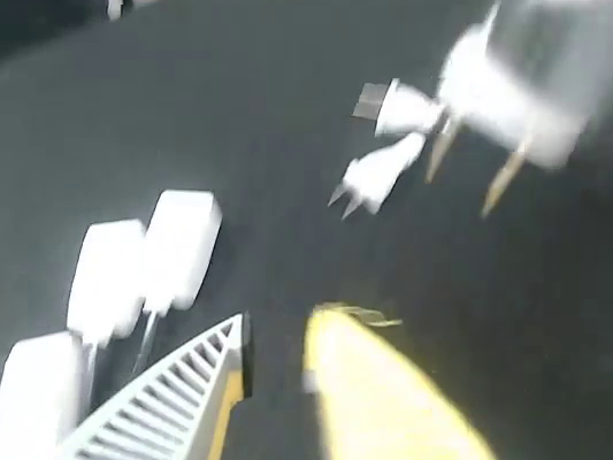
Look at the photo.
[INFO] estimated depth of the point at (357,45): 380 millimetres
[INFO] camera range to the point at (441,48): 350 millimetres
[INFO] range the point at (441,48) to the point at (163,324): 248 millimetres
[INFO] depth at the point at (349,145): 324 millimetres
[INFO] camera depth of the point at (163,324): 281 millimetres
